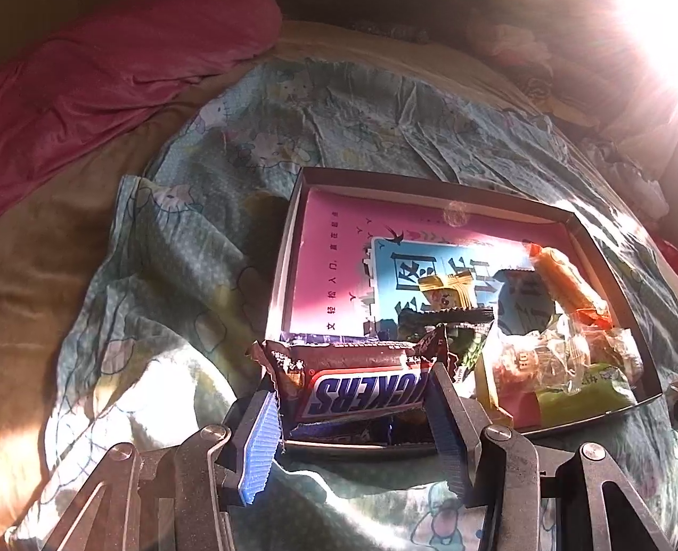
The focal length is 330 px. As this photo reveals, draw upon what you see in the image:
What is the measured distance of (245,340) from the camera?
0.191 metres

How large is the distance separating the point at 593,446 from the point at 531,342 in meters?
0.132

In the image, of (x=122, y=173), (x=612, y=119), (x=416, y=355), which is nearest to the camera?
(x=416, y=355)

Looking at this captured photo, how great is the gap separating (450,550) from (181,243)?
0.807 ft

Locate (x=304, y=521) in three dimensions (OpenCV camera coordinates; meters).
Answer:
(-0.018, 0.116, 0.123)

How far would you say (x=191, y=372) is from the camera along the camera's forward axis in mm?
160

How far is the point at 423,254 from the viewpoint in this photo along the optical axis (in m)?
0.263

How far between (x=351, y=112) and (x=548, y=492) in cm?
48.4

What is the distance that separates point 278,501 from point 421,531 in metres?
0.071

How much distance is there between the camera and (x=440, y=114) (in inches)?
18.85

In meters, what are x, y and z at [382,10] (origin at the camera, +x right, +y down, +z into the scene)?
(0.205, -1.449, 1.353)

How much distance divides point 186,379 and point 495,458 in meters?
0.152

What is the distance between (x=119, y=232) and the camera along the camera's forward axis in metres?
0.213

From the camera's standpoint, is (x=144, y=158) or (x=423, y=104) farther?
(x=423, y=104)

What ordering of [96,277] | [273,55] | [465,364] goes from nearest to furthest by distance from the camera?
[465,364], [96,277], [273,55]

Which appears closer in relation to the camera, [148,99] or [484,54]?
[148,99]

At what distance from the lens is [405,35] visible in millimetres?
1288

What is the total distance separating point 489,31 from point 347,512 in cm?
187.3

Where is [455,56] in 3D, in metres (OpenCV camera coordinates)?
(0.498, -0.982, 1.163)

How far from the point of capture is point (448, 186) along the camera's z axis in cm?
29.1

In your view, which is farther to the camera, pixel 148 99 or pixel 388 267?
pixel 148 99

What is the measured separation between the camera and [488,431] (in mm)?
73

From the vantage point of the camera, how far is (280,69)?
502mm
